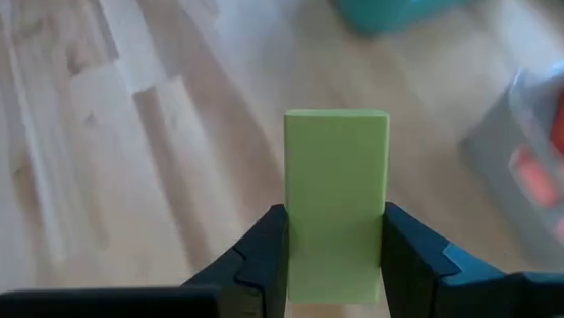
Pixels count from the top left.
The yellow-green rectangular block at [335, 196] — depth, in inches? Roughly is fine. about 4 in
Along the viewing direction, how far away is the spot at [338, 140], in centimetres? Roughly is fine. about 9 cm
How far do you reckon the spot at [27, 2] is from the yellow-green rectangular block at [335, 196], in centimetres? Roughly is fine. about 39 cm
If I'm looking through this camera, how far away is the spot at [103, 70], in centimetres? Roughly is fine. about 30 cm
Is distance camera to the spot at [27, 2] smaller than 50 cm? yes
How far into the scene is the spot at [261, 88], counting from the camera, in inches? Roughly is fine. about 11 in
